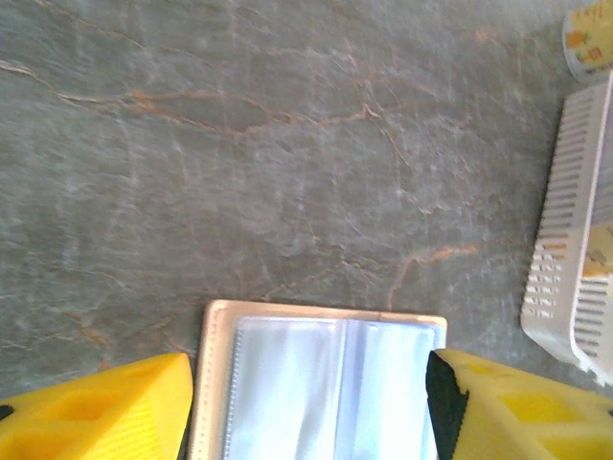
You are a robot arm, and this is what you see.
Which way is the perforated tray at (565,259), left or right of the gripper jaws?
right
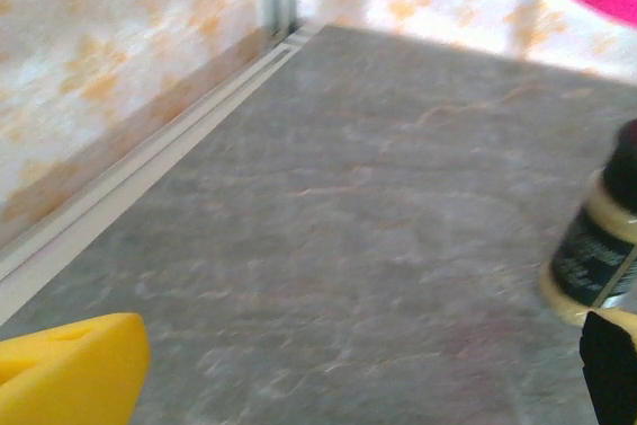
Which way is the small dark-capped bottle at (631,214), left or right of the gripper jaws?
right
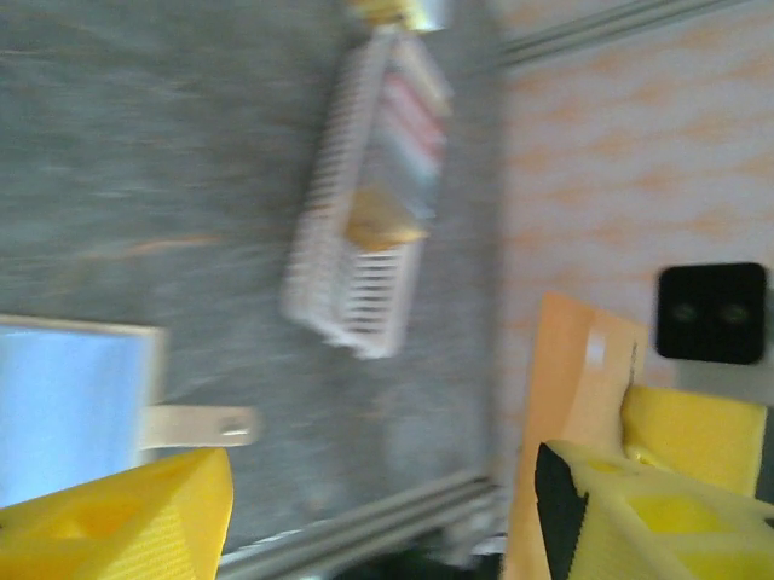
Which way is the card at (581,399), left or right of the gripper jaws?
right
